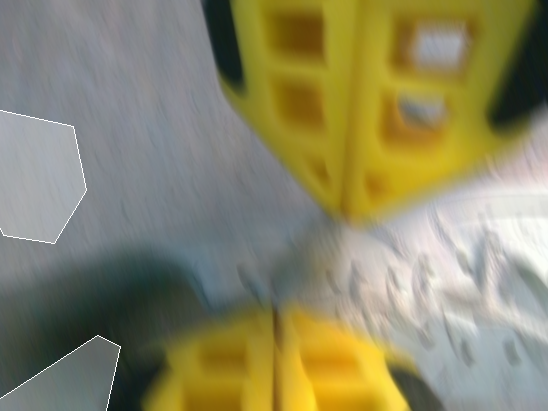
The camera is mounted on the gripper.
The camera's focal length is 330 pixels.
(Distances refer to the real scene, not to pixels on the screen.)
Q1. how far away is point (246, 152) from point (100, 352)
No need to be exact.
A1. Best guess: 15 centimeters.

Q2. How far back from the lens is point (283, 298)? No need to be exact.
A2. Around 9 centimeters.

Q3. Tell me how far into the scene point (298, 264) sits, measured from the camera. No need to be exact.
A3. Depth: 9 centimeters.

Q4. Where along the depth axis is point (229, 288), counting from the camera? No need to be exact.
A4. It's roughly 10 centimeters from the lens.

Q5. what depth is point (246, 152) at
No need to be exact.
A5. Roughly 24 centimeters from the viewpoint.

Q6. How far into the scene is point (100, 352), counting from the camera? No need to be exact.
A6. 17 centimeters.

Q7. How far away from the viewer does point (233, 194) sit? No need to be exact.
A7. Looks like 23 centimeters.

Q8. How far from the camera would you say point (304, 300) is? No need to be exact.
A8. 10 centimeters, roughly.

